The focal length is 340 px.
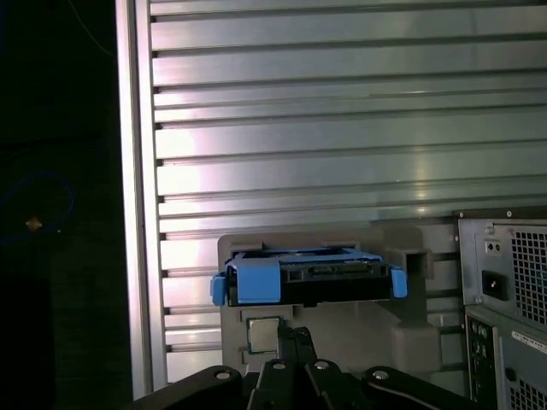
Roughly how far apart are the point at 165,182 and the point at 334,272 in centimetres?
22.7

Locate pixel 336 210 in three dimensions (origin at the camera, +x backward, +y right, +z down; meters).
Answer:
(-0.363, 0.067, 0.002)

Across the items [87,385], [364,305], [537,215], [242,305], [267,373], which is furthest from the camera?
[87,385]

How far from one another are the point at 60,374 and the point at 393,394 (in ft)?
4.452

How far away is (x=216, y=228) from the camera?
36.1 cm

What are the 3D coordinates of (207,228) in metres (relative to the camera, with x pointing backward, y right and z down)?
(-0.360, -0.071, 0.021)

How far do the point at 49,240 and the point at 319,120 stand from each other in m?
1.135

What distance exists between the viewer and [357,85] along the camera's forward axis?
0.366 metres

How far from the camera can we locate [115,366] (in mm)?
1123

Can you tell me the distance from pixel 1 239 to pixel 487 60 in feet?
4.627

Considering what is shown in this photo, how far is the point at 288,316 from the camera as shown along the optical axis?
342mm

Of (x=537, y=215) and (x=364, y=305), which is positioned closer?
(x=537, y=215)

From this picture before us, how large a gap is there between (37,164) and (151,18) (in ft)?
3.361

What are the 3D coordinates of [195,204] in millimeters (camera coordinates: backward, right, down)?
(-361, -84, -5)

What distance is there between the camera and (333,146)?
0.365 meters

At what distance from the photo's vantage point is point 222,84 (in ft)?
1.197

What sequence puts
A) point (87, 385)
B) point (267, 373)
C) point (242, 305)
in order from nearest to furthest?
point (267, 373) < point (242, 305) < point (87, 385)

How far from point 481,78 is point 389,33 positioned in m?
0.113

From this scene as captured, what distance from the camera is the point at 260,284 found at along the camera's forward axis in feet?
0.664

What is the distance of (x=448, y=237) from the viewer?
1.192 feet

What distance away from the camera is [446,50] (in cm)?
36.8

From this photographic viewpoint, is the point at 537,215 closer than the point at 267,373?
No

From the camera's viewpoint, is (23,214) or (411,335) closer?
(411,335)
